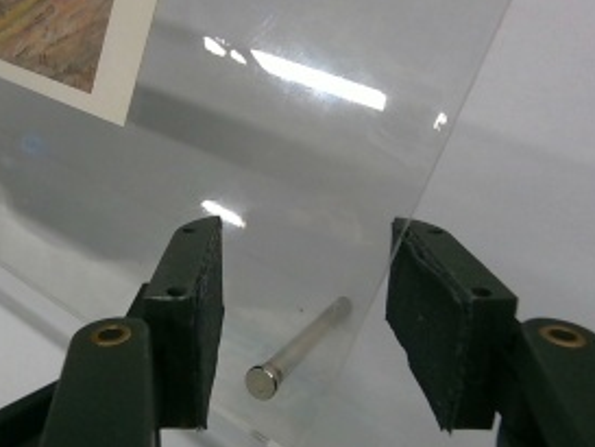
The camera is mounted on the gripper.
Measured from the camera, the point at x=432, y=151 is 20.5 cm away.
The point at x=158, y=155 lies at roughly 20.5 cm from the camera.
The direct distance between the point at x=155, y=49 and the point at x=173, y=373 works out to 20.8 cm.
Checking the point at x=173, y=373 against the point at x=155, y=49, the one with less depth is the point at x=173, y=373.
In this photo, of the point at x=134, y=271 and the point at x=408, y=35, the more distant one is the point at x=408, y=35.
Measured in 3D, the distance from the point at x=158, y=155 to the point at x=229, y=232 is 5.3 cm.
